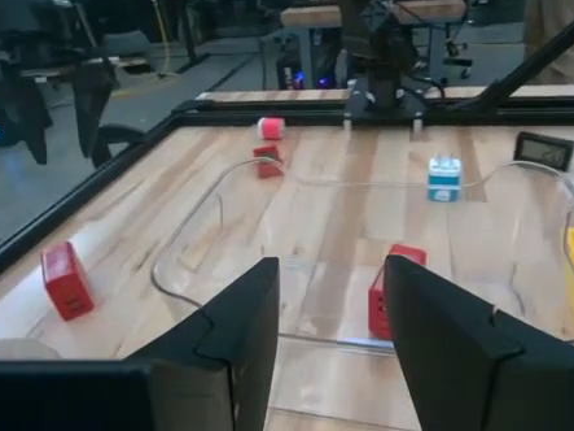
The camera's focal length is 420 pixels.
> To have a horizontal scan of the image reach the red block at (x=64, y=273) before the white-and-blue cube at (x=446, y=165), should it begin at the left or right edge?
Left
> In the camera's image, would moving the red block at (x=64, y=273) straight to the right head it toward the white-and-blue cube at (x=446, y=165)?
Yes
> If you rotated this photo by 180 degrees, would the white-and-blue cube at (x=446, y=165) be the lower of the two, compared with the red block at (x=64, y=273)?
Yes
